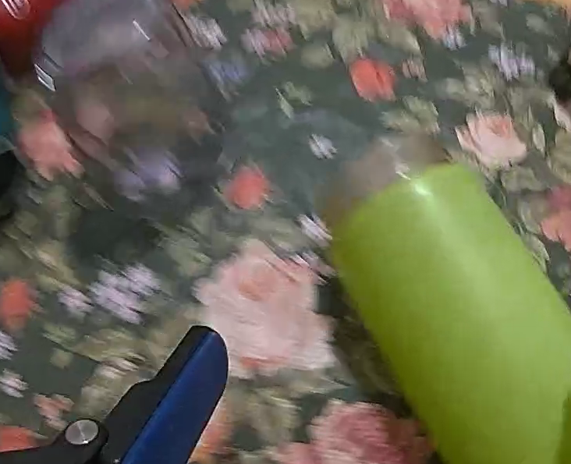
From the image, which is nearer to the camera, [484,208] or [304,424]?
[484,208]

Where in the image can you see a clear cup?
(118, 65)

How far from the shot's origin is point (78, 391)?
182 mm

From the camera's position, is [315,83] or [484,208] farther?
[315,83]

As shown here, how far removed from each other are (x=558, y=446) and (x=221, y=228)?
155 millimetres

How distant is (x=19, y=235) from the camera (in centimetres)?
21.3

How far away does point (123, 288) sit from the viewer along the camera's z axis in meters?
0.20

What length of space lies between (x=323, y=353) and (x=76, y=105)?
13.1cm

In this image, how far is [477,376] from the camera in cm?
12.9

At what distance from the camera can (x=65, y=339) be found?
191 mm

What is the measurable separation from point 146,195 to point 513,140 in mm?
181

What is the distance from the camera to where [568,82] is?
0.776 feet

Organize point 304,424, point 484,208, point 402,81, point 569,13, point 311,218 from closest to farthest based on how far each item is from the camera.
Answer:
point 484,208 < point 304,424 < point 311,218 < point 402,81 < point 569,13

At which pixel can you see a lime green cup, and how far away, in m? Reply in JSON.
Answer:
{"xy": [492, 377], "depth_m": 0.126}

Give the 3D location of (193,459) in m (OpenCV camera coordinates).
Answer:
(-0.040, 0.087, 0.169)

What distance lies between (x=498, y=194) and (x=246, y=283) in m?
0.12

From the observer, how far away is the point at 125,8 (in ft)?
0.51

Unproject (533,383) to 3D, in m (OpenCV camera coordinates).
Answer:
(0.069, 0.046, 0.121)

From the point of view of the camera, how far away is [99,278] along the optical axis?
20.2cm

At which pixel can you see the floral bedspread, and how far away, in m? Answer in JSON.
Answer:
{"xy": [274, 135], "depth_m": 0.227}
